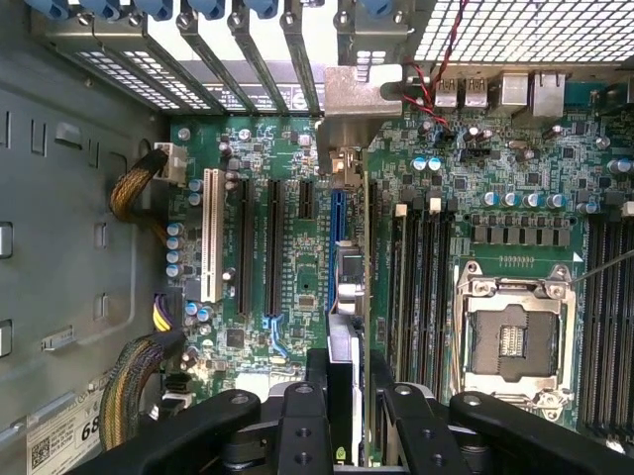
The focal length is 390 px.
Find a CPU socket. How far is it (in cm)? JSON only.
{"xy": [513, 324], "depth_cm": 24.8}
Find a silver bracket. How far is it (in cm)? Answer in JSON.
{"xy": [239, 22], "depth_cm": 14.7}
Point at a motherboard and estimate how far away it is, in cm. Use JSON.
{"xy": [493, 210], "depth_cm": 24.8}
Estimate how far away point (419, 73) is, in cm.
21.4
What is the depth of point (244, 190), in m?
0.25
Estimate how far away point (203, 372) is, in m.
0.27
